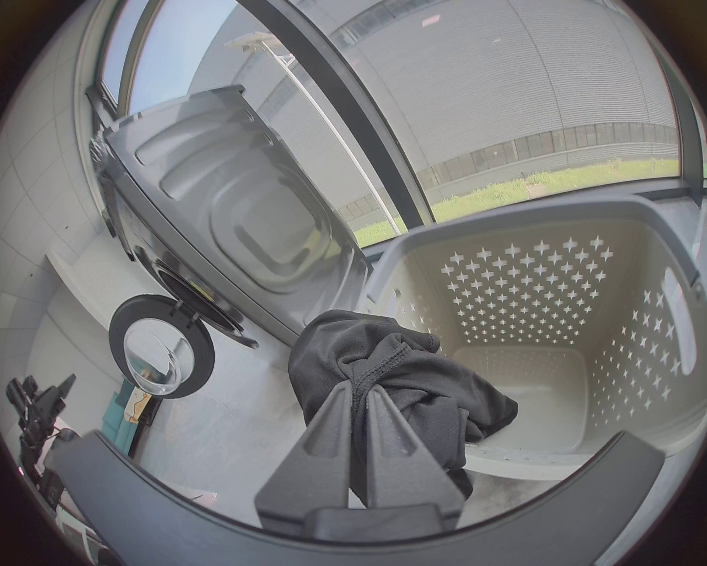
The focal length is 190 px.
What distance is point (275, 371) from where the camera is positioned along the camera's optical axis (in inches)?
31.76

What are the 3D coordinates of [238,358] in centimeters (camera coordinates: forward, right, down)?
(108.6, -75.9, 50.0)

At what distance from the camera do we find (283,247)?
38.9 cm

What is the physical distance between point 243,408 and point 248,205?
92.2 centimetres

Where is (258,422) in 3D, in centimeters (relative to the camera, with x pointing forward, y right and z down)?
(63.5, -40.2, 58.6)

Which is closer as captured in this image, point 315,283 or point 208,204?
point 208,204

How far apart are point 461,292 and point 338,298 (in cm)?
30.0

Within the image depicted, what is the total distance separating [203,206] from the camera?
261mm

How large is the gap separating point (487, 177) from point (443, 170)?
15.8 centimetres

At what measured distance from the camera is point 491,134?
1.358 ft

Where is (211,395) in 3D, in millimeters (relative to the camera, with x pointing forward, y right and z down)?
(985, -969, 768)

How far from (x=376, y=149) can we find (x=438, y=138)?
0.212m

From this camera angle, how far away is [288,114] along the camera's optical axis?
563mm

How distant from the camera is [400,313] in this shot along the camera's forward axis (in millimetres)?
282

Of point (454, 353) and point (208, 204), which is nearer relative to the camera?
point (208, 204)

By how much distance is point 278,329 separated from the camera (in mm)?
350

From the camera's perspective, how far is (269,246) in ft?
1.184

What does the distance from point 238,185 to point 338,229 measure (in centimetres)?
29.7

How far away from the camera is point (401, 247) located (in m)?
0.272

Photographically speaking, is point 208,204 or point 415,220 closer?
point 208,204

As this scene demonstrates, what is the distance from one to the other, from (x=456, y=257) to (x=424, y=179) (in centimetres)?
50.5

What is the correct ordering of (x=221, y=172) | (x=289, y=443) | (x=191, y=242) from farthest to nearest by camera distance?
(x=289, y=443), (x=221, y=172), (x=191, y=242)

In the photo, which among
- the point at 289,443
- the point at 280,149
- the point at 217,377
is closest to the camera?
the point at 280,149
